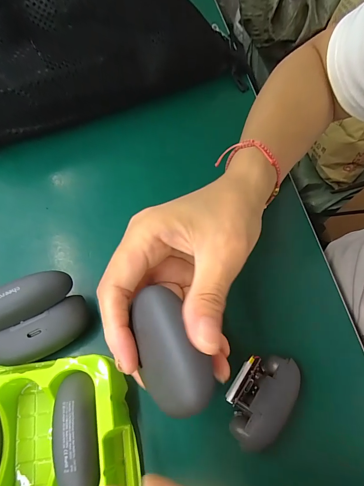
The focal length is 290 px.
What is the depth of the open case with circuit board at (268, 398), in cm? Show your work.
Edge pixels: (290, 358), (242, 449)
True span ~ 6.8 cm
Apparent span = sqrt((290 - 242)**2 + (449 - 358)**2) = 103 px
Depth = focal length * true span / apparent span = 290 * 6.8 / 103 = 19.1 cm
